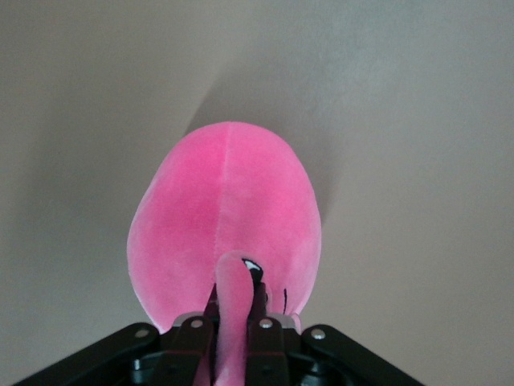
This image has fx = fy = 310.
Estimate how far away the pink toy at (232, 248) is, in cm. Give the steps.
Real size ≈ 12.0 cm
Edges: (151, 183), (304, 305)
Apparent size = √((304 - 151)² + (305 - 183)²) = 196 px
Depth = focal length · real size / apparent size = 310 · 12.0 / 196 = 19.0 cm
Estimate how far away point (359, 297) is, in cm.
33.4
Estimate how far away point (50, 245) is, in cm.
34.1
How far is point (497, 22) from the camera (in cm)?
25.1
